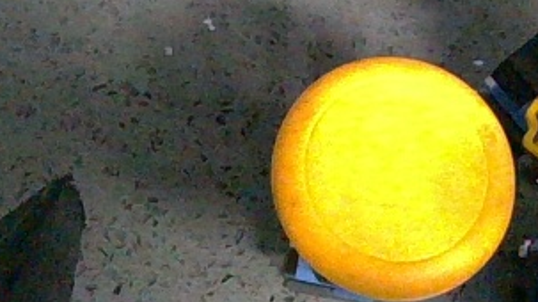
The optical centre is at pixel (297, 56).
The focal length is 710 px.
Input: What is the position of the yellow button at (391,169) expressed in the camera frame? Axes: x right, y down, z forward. Answer in millimeters.
Output: (14, 17, 105)
